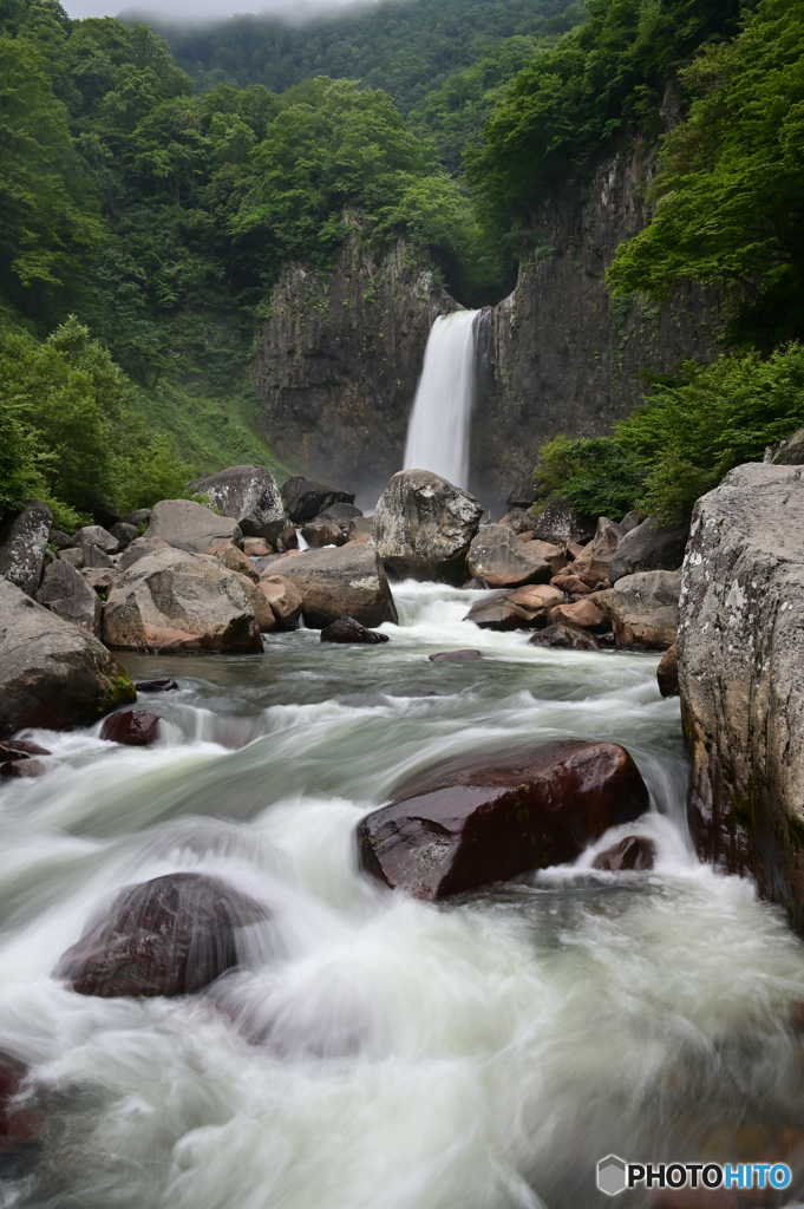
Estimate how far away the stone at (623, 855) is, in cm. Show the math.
Edges: (593, 861), (654, 860)
Physical span ≈ 34.2 cm
Span in pixels = √((654 - 593)² + (861 - 860)²) = 61 px
Focal length ≈ 750 px
Distance from the camera = focal length × physical span / span in pixels = 750 × 34.2 / 61 = 420.5 cm
